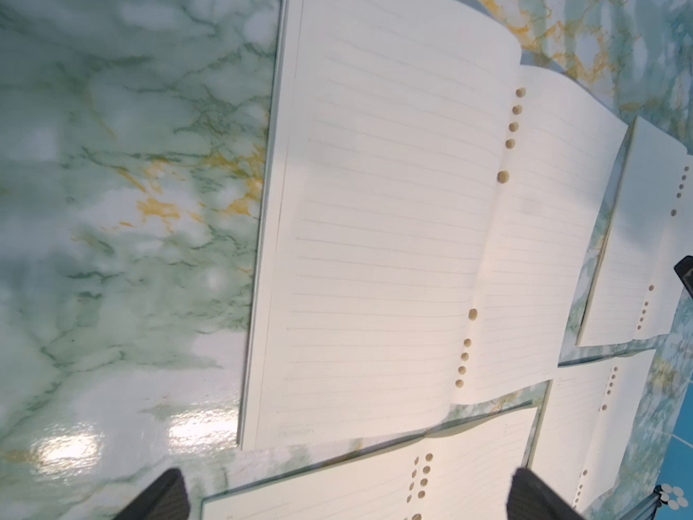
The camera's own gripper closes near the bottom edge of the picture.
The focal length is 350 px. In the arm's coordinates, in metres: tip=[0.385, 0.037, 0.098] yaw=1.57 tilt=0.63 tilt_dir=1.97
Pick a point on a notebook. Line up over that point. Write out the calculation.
Notebook: pixel (440, 155)
Where the gripper would land: (236, 367)
Error right in the image ≈ 0.124 m
Error up in the image ≈ 0.094 m
Image right, in the arm's axes = (cos(yaw), sin(yaw)) = (cos(1.57), sin(1.57)) = (0.001, 1.000)
Image up, in the arm's axes = (-sin(yaw), cos(yaw)) = (-1.000, 0.001)
Move = error right × image right + error up × image up = 0.124 × (0.001, 1.000) + 0.094 × (-1.000, 0.001) = (-0.094, 0.124) m
New position = tip + move = (0.385, 0.037) + (-0.094, 0.124) = (0.291, 0.161) m
Distance to move = √((-0.094)² + 0.124²) = 0.156 m
Lined up before moving (within 0.02 m)? 0.156 ≥ 0.02, so no
